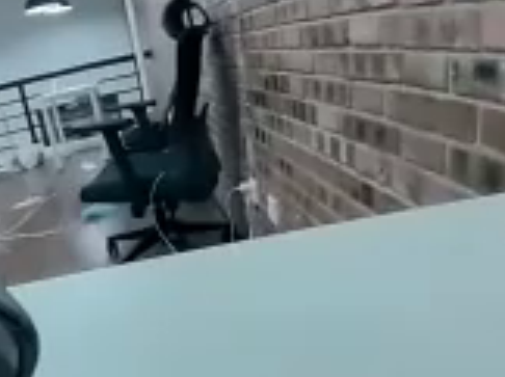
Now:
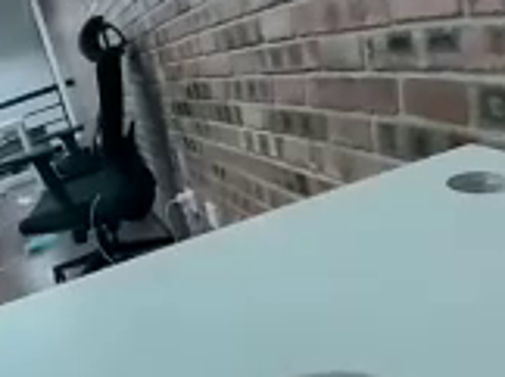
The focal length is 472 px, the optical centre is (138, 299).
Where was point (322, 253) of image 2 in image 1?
[376, 276]
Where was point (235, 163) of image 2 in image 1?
[303, 162]
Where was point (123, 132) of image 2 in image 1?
[195, 112]
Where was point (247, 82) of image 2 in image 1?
[327, 83]
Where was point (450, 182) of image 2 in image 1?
out of view
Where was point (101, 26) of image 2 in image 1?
[187, 4]
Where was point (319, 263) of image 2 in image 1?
[372, 285]
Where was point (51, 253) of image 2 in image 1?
[107, 223]
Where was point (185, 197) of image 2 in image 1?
[248, 187]
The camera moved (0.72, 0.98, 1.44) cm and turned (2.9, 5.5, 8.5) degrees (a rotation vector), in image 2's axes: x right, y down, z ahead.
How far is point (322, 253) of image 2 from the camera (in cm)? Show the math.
Same point in image 1: (376, 276)
Lens distortion: too large to triangulate
Estimated depth ≈ 33.0 cm
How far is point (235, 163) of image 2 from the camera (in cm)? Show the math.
Same point in image 1: (303, 162)
Lens distortion: too large to triangulate
Estimated depth ≈ 121.3 cm
